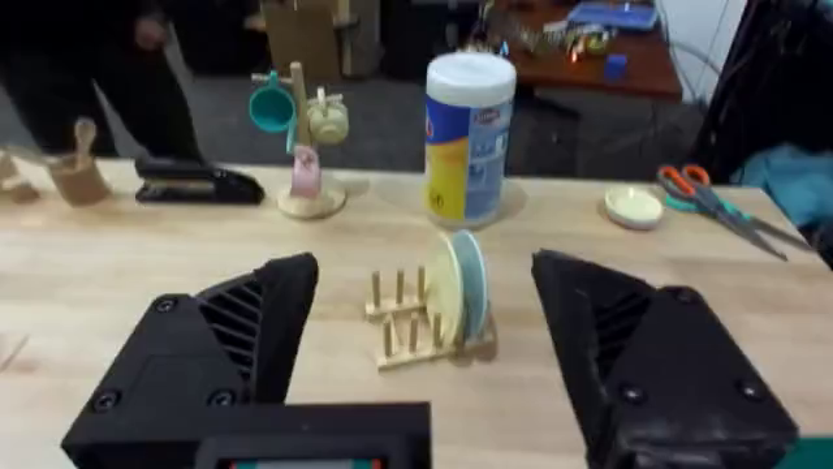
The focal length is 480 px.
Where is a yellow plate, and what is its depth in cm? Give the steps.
Pixel: (444, 288)
Opposite edges: (441, 233), (446, 344)
Size in pixels = √((446 - 441)² + (344 - 233)²) = 111 px
Real size ≈ 11.0 cm
Depth = focal length × real size / size in pixels = 480 × 11.0 / 111 = 47.6 cm
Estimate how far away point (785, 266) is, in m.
0.61
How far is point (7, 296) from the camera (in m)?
0.56
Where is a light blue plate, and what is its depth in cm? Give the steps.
Pixel: (464, 241)
Opposite edges: (465, 231), (478, 335)
Size in pixels = √((478 - 465)² + (335 - 231)²) = 105 px
Real size ≈ 10.2 cm
Depth = focal length × real size / size in pixels = 480 × 10.2 / 105 = 46.6 cm
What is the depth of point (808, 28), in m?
1.72
